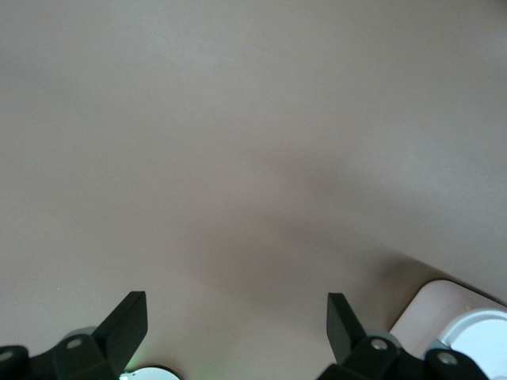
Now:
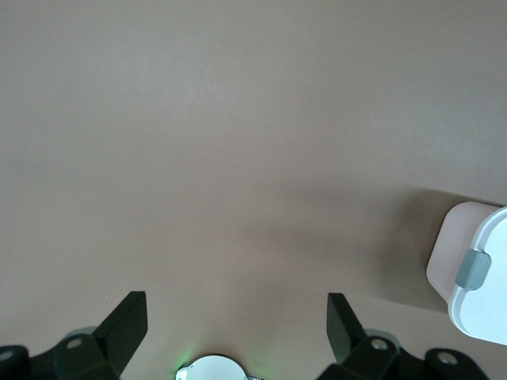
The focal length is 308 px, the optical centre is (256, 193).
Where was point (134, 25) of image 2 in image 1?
[147, 9]
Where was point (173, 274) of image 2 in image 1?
[133, 280]
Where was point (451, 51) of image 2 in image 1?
[476, 128]
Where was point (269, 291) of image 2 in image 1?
[229, 318]
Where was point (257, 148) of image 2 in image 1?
[251, 176]
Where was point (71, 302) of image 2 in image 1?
[18, 283]
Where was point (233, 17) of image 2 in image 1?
[260, 30]
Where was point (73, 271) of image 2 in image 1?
[26, 253]
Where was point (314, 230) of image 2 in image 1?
[288, 271]
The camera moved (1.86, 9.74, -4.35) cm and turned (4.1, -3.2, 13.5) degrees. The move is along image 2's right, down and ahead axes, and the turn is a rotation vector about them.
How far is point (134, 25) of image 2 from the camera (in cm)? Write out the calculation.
Same point in image 1: (147, 9)
Lens distortion: small
Without the rotation = (147, 9) rotated by (-4.1, 3.2, -13.5) degrees = (134, 67)
Parallax in y = 67 − 25 = 42 px
Pixels from centre = 67 − 193 = -126 px
Depth = (focal length × move down − pixels from centre × move ahead) ÷ parallax = (308 × 9.74 − (-126) × (-4.35)) ÷ 42 = (2999.92 − 548.1) ÷ 42 = 2451.82 ÷ 42 = 58.4 cm
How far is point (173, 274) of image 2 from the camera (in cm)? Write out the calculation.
Same point in image 1: (133, 280)
Lens distortion: small
Without the rotation = (133, 280) rotated by (-4.1, 3.2, -13.5) degrees = (176, 327)
Parallax in y = 327 − 274 = 53 px
Pixels from centre = 327 − 193 = 134 px
Depth = (focal length × move down − pixels from centre × move ahead) ÷ parallax = (308 × 9.74 − 134 × (-4.35)) ÷ 53 = (2999.92 − (-582.9)) ÷ 53 = 3582.82 ÷ 53 = 67.6 cm
